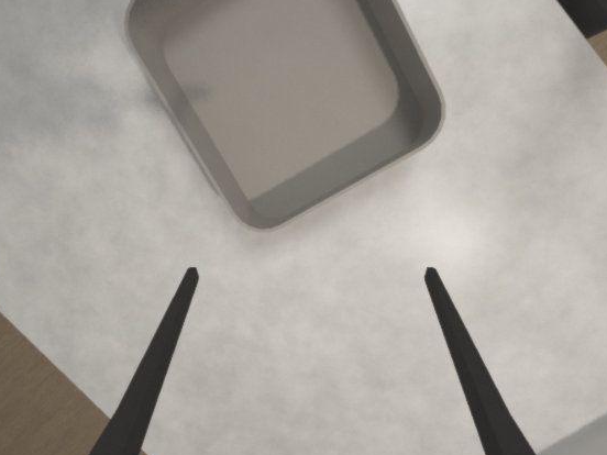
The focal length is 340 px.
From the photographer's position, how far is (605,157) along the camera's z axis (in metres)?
0.44

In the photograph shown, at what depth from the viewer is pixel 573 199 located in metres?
0.46

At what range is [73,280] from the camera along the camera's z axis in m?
0.55

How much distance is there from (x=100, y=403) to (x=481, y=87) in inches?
30.87

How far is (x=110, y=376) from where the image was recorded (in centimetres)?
58.3

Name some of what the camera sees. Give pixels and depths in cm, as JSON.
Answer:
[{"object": "bin", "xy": [285, 78], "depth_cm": 45.7}]

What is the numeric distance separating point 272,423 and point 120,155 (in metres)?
0.49

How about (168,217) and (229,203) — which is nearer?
(229,203)

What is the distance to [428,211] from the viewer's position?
47.8 cm

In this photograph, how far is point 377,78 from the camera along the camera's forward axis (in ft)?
1.46

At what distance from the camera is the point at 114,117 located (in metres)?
0.49

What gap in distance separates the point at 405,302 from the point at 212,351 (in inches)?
12.51

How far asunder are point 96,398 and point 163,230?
33.8 cm

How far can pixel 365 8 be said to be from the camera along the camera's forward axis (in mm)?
431

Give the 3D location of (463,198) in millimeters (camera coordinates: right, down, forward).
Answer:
(223, -41, 469)

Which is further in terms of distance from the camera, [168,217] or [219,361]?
[219,361]

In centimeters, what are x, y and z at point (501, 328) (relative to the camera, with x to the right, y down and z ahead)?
(29.5, 14.9, 50.2)
